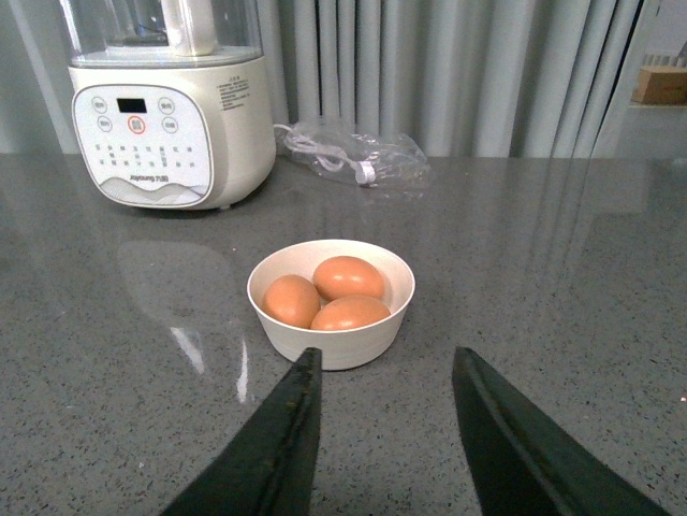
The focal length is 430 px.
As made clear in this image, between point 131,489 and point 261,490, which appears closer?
point 261,490

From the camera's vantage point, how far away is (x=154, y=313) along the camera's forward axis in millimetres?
351

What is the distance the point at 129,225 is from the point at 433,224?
355 mm

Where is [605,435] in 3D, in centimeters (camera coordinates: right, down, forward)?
(15.3, 10.1, 24.7)

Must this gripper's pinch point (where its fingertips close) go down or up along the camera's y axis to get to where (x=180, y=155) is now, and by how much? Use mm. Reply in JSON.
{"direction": "up", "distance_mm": 137}

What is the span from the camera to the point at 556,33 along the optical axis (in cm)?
62.5

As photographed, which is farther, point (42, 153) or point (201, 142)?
point (42, 153)

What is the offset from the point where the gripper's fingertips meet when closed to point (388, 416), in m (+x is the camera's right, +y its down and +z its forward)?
(0.019, 0.071, 0.161)

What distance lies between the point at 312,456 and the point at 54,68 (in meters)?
0.832

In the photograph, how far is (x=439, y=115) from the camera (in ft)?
2.312

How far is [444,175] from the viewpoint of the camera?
0.639 metres

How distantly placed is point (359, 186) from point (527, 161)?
302 millimetres

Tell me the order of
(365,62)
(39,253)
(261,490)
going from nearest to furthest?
(261,490) < (39,253) < (365,62)

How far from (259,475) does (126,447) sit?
226 millimetres

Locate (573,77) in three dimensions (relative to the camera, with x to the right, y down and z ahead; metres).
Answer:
(0.353, -0.286, 0.652)

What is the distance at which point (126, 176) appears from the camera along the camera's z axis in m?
0.471

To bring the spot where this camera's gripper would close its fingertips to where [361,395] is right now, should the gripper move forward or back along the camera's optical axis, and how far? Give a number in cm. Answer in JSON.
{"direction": "forward", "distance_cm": 17.5}

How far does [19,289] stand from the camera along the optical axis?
1.259 ft

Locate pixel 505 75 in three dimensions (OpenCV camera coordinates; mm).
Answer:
(250, -292, 661)

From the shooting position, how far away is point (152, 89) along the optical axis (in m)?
0.421

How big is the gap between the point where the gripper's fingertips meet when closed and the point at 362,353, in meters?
0.184

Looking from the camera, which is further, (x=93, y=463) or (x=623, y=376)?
(x=623, y=376)

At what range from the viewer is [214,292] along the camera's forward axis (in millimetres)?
377

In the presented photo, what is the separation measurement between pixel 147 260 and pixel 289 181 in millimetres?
256

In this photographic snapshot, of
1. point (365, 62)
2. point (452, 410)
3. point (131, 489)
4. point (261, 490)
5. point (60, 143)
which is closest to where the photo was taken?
point (261, 490)

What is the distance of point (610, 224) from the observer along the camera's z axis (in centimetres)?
49.3

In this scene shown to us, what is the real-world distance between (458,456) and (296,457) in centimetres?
19.5
